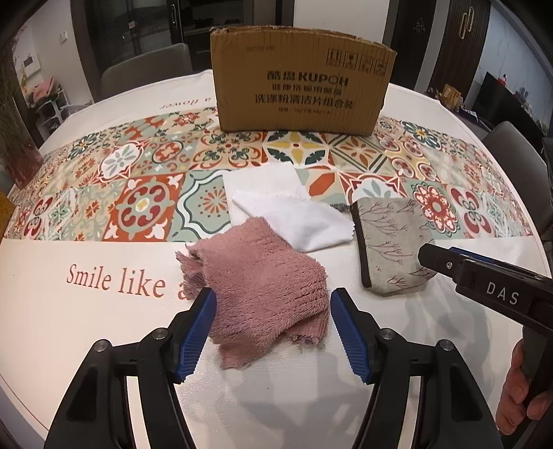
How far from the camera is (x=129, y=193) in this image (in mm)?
228

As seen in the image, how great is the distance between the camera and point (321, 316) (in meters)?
0.141

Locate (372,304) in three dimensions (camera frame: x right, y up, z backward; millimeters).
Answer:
(81, -67, -163)

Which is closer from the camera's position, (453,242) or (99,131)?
(453,242)

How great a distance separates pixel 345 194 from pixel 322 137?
113 millimetres

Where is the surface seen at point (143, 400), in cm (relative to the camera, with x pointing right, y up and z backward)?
(-3.8, -5.0, -3.8)

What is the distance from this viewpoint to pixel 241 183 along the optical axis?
22.7cm

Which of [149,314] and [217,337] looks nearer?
[217,337]

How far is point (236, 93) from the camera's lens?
0.787ft

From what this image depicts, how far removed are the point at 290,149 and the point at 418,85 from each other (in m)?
2.906

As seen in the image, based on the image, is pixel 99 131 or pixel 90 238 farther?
pixel 99 131

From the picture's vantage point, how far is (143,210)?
0.212 metres

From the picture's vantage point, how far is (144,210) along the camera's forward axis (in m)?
0.213

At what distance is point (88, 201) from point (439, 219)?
47.3 centimetres

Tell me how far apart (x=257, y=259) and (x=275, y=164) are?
127 millimetres

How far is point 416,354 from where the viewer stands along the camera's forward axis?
61 mm

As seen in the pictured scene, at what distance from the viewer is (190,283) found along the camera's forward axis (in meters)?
0.141
